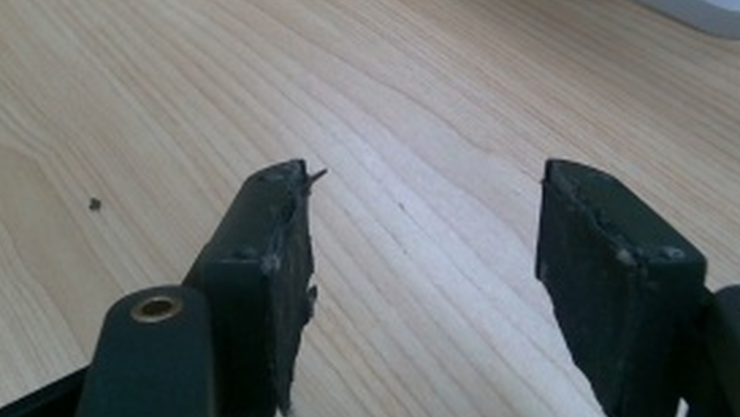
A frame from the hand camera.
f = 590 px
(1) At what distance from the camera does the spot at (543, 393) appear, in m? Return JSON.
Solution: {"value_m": 0.160}
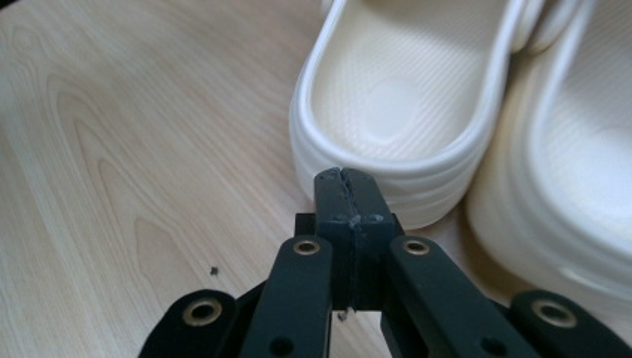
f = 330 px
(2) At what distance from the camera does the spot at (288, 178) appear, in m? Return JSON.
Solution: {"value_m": 0.190}
